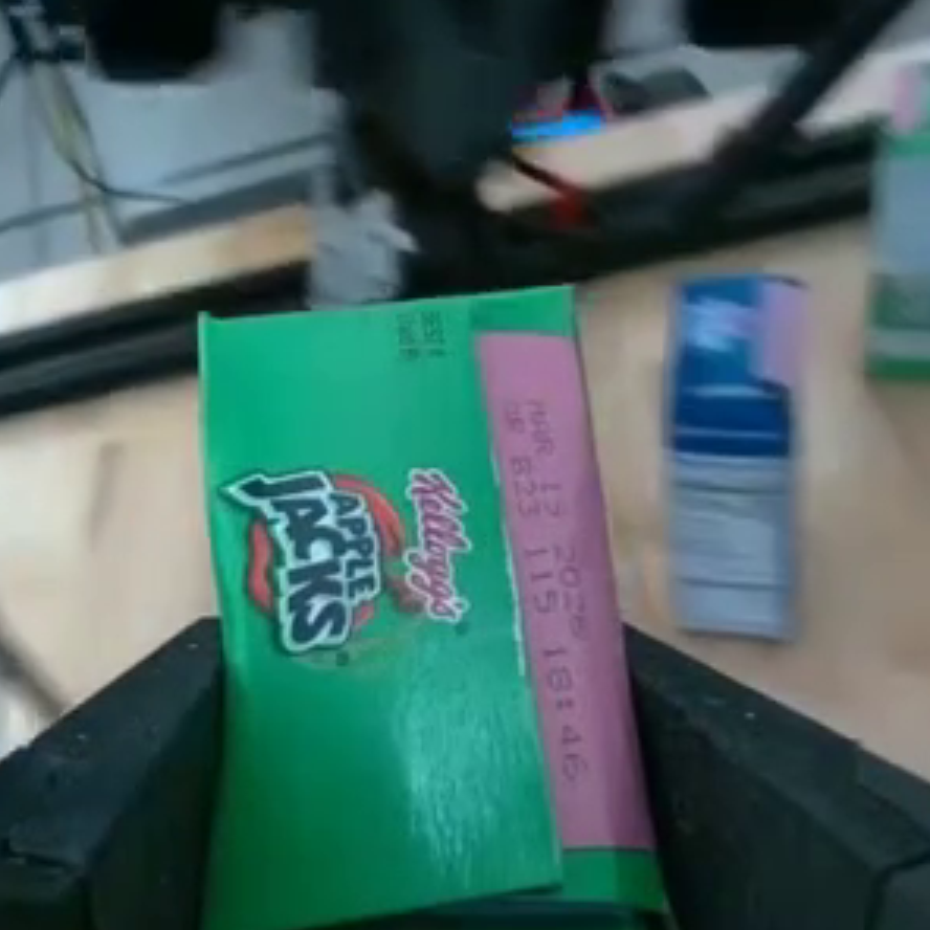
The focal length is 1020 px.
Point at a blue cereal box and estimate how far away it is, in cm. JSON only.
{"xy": [739, 312], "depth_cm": 34.6}
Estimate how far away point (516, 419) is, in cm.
10.3
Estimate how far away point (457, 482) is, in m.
0.099
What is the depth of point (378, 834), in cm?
8.4
